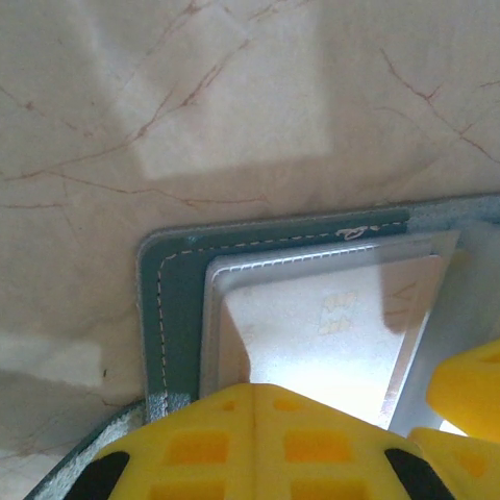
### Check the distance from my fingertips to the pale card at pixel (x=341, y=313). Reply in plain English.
Straight-line range from the fingertips to the pale card at pixel (x=341, y=313): 2.9 cm.

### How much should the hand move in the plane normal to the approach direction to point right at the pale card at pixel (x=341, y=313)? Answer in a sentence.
The in-plane displacement from the gripper axis to the pale card at pixel (x=341, y=313) amounts to 1.9 cm to the right and 2.0 cm up.

